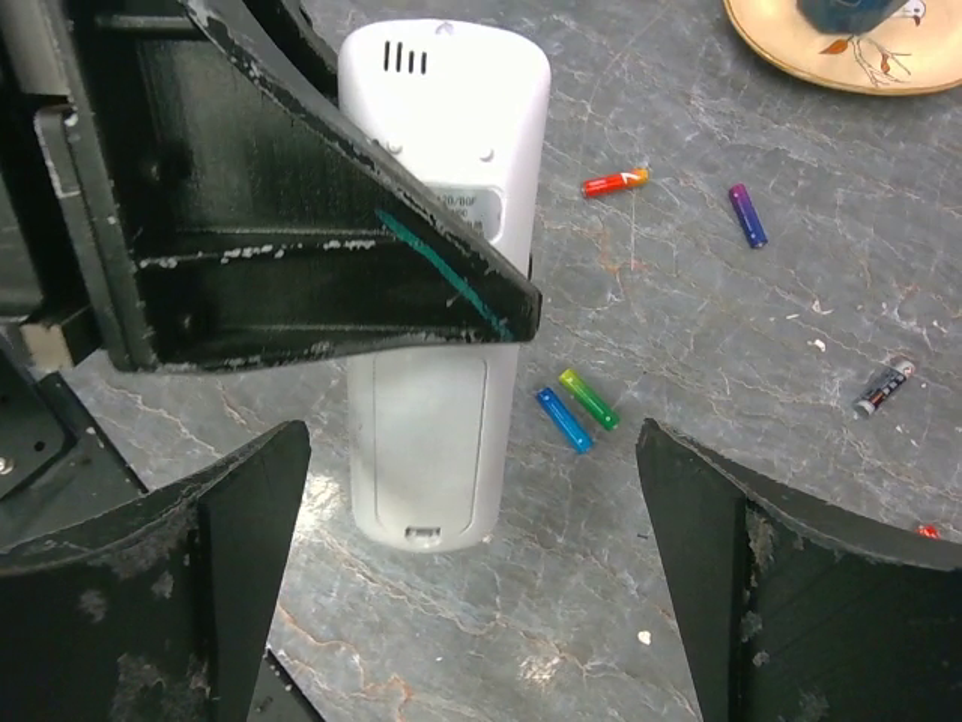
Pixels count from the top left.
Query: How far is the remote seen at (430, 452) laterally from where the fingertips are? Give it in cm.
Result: Left 1.0 centimeters.
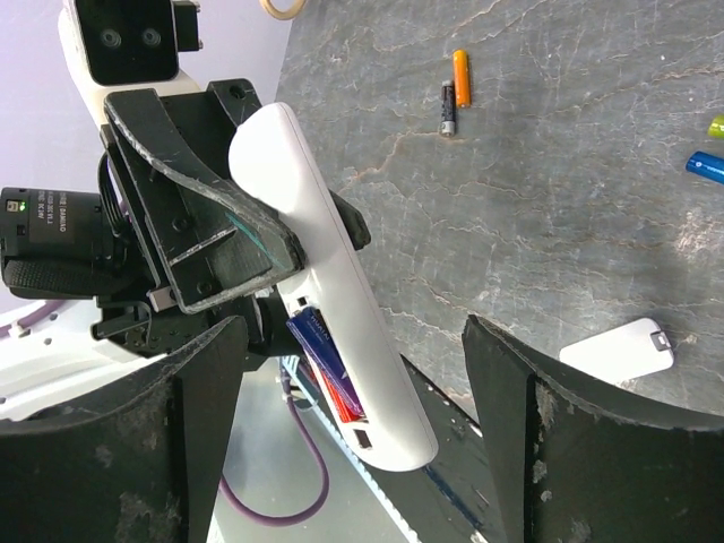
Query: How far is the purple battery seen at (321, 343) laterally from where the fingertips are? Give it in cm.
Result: Left 1.1 centimeters.
